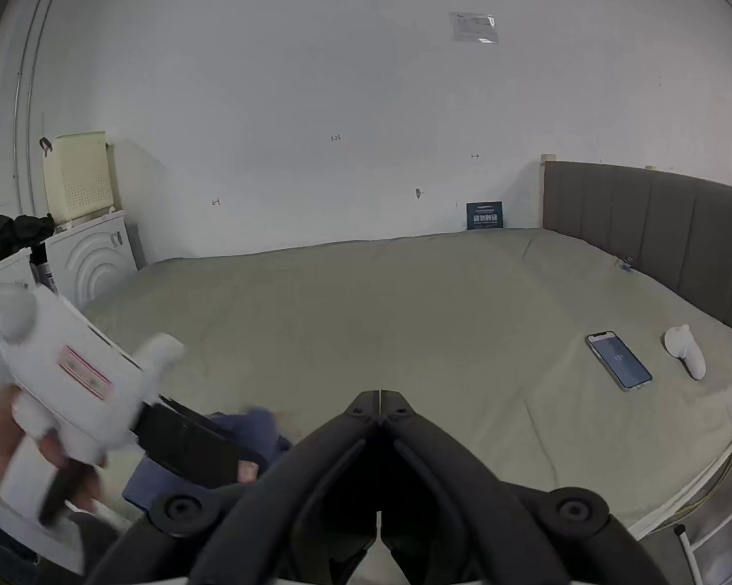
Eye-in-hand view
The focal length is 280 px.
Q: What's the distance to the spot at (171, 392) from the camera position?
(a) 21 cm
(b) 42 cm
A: b
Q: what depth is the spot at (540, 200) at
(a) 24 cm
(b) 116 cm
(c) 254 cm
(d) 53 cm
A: b
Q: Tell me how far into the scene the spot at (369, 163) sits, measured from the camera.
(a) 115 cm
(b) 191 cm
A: a
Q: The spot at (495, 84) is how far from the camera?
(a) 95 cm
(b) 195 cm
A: a
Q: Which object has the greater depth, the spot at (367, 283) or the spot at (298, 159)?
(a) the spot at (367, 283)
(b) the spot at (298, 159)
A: b
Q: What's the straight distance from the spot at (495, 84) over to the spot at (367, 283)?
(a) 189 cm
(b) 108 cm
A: b
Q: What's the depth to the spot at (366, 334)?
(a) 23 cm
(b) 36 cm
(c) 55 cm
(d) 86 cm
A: c
